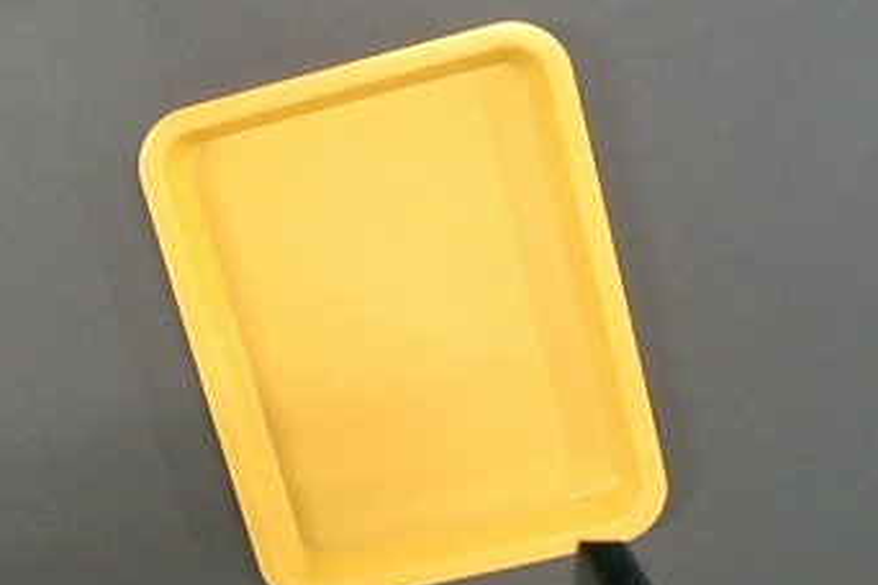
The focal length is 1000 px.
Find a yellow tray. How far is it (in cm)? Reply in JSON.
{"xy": [383, 224], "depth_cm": 63.0}
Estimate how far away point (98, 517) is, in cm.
68.1
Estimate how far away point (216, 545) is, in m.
0.678
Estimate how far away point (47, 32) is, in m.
0.628
